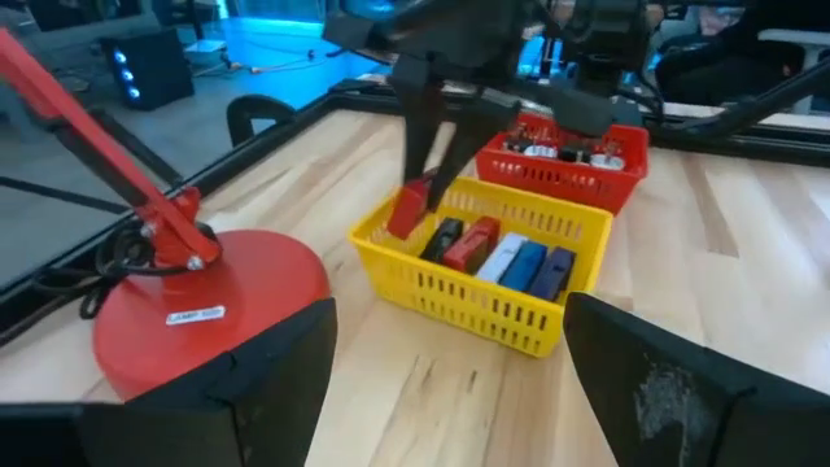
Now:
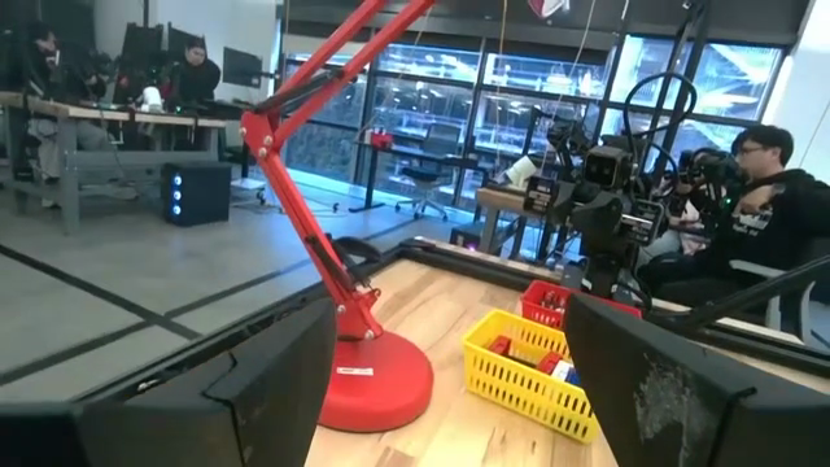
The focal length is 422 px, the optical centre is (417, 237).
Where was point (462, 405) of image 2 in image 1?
[374, 327]
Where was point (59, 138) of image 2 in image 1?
out of view
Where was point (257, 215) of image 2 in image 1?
[227, 82]
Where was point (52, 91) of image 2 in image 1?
out of view
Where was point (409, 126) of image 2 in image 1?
out of view
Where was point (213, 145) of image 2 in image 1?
[146, 6]
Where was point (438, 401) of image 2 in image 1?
[343, 323]
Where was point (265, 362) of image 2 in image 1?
on the gripper
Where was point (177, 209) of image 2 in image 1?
[134, 92]
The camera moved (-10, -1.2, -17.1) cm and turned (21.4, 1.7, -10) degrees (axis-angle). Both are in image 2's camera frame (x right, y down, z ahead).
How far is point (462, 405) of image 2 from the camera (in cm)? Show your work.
In image 1: (374, 327)
Lens distortion: small
With the camera's turn undone = (374, 327) rotated by (-21.4, -1.7, 10) degrees = (320, 503)
Parallax in x = 320 - 462 = -142 px
Pixels from centre = 320 - 417 = -97 px
Depth = (focal length * move right - pixels from centre * move ahead) / parallax = (422 * (-10) - (-97) * (-17.1)) / (-142) = (-4220 - 1658.7) / (-142) = -5878.7 / (-142) = 41.4 cm
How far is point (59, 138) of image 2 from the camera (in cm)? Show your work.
In image 1: out of view, so can't triangulate
Depth ≈ 310.8 cm
